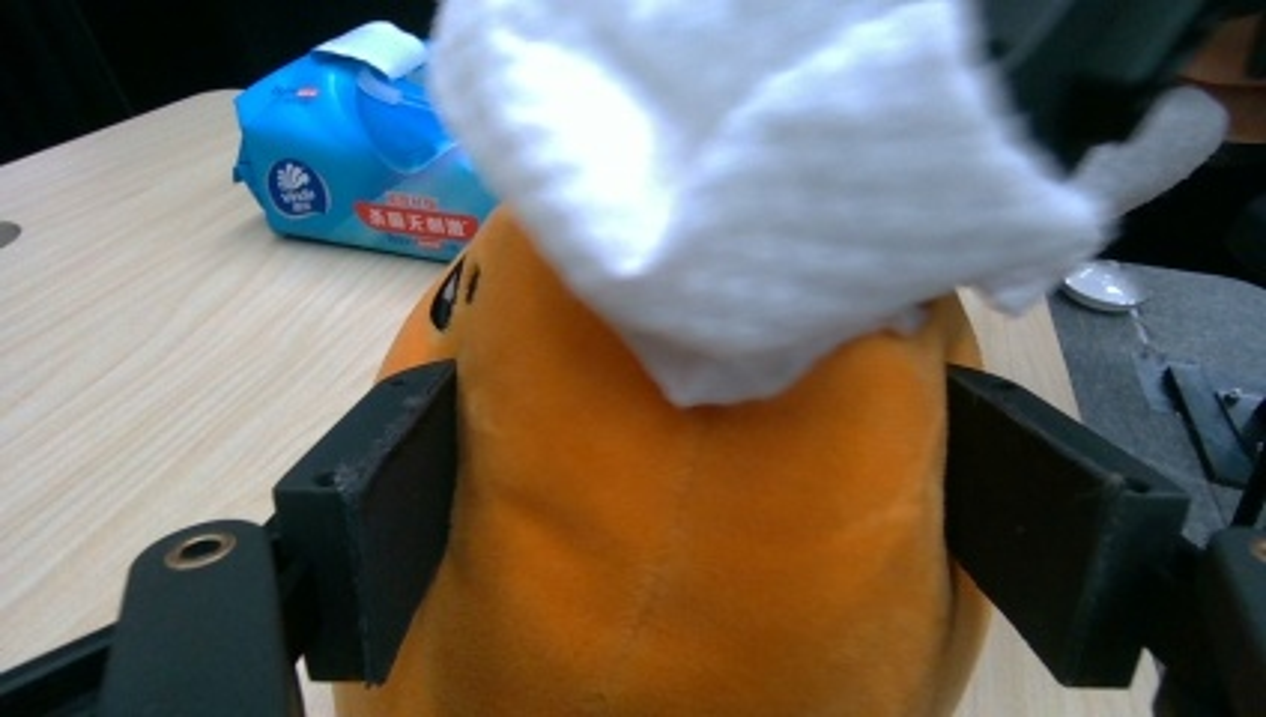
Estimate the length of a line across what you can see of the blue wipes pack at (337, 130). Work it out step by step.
Physical span: about 10.6 cm
Opposite edges: (303, 56), (393, 252)
Span in pixels = sqrt((393 - 303)^2 + (252 - 56)^2) = 216 px
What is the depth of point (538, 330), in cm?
8.1
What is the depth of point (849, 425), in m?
0.075
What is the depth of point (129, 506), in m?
0.200
